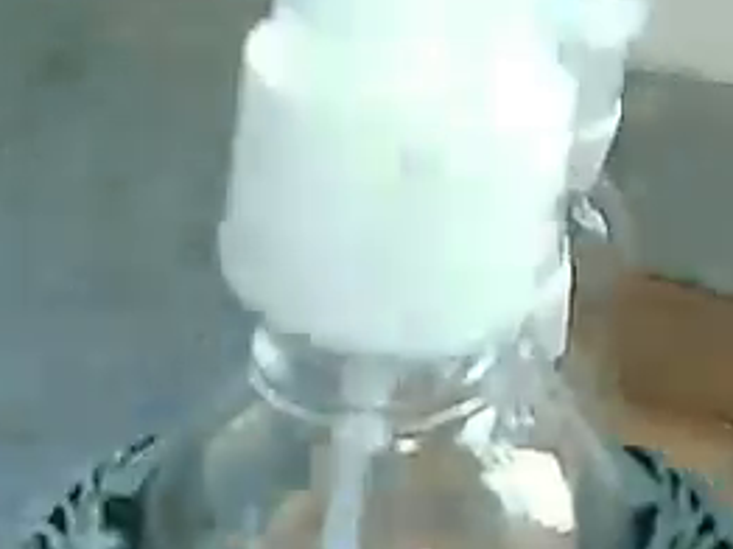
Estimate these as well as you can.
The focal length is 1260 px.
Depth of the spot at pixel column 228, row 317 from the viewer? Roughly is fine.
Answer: Roughly 0.38 metres.
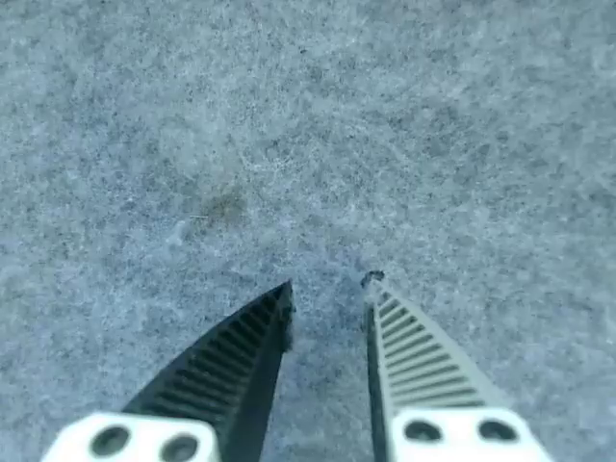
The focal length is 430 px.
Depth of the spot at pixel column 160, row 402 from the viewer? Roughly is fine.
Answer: Roughly 0.08 metres.
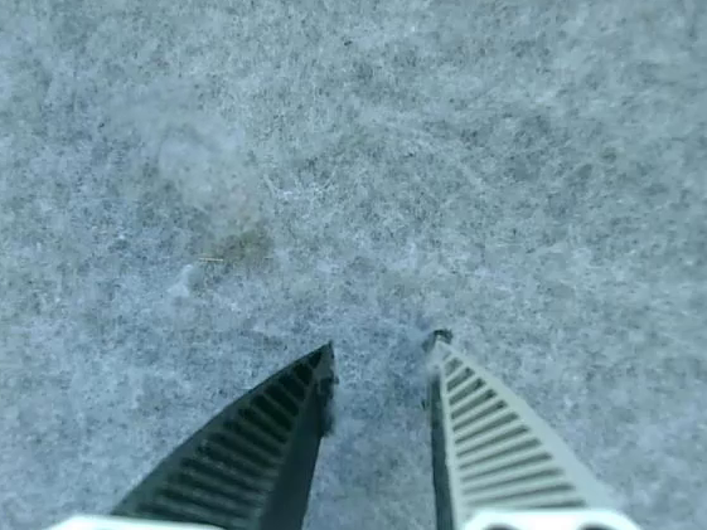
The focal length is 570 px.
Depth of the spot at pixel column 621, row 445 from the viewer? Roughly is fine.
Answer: Roughly 0.12 metres.
